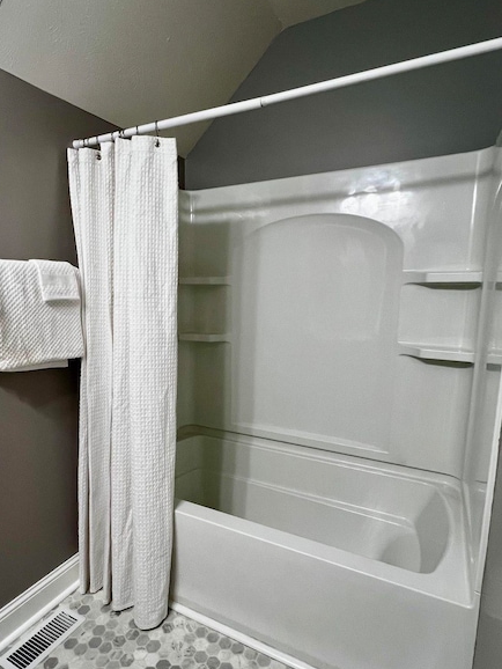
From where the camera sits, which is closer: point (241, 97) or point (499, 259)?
point (499, 259)

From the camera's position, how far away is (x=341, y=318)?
189cm

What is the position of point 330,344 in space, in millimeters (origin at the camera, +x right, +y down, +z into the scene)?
(380, 57, 1915)

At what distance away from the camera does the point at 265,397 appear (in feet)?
6.75

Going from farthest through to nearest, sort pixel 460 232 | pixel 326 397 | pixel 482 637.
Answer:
pixel 326 397
pixel 460 232
pixel 482 637

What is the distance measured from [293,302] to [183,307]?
2.12 ft

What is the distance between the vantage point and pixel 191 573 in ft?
4.56

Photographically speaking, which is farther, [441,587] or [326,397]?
[326,397]

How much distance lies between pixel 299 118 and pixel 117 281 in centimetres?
129

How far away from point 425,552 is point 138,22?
7.41 feet

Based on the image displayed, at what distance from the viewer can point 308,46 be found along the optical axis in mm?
1905

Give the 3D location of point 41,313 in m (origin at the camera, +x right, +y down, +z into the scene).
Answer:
(-0.72, -0.07, 1.21)

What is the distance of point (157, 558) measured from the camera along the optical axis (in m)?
1.33

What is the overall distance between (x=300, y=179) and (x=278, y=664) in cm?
197

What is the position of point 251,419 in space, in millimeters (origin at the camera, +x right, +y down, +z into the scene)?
(-10, 485, 2096)

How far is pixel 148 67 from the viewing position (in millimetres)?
1541

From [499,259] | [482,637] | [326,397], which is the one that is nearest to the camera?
[482,637]

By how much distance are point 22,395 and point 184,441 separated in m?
0.93

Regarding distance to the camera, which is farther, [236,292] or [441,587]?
[236,292]

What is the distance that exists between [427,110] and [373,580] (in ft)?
5.97

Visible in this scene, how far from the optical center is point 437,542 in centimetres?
143

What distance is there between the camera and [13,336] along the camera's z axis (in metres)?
1.13

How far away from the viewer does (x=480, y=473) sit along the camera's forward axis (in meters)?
1.15
